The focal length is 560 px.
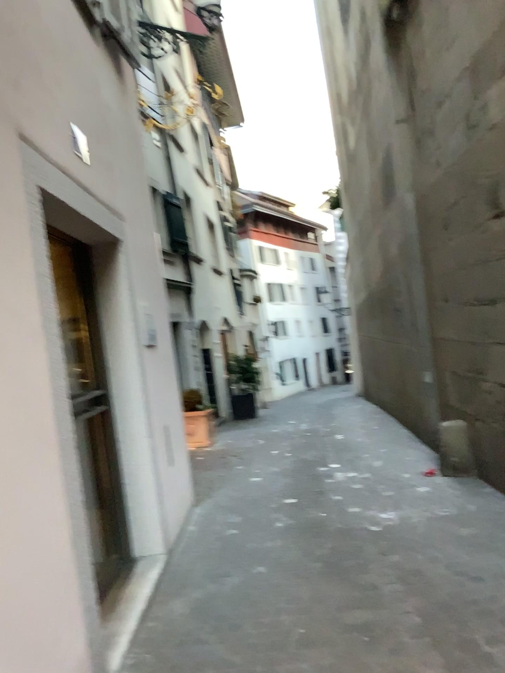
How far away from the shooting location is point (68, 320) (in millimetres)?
3516

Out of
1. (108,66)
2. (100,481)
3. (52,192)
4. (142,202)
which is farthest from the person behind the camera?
(142,202)

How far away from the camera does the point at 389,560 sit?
3268 millimetres

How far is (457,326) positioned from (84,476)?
3.13 m

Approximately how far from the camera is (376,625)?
2561mm

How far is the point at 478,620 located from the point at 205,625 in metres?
1.26

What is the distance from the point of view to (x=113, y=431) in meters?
3.59

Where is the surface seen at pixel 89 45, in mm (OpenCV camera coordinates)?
(-986, -1735, 3420)

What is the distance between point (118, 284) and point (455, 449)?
321 cm

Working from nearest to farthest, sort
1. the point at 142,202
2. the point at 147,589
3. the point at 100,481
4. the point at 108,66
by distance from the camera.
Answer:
1. the point at 147,589
2. the point at 100,481
3. the point at 108,66
4. the point at 142,202

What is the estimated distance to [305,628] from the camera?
8.55ft

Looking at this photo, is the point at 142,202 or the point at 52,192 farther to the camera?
the point at 142,202

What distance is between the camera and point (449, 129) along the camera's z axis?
4.57m

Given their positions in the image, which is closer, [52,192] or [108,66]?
[52,192]

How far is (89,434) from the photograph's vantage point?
3600 millimetres

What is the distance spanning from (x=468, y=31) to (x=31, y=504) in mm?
4148

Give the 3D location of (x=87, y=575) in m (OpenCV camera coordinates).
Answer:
(-0.65, 0.98, 2.23)

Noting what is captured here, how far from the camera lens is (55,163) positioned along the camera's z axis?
2.51m

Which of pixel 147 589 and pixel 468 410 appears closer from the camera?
pixel 147 589

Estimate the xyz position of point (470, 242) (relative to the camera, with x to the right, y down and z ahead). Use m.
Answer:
(1.67, -0.67, 4.27)

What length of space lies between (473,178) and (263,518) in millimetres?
3017

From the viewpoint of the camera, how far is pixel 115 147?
382cm

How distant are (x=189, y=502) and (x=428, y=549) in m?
2.04
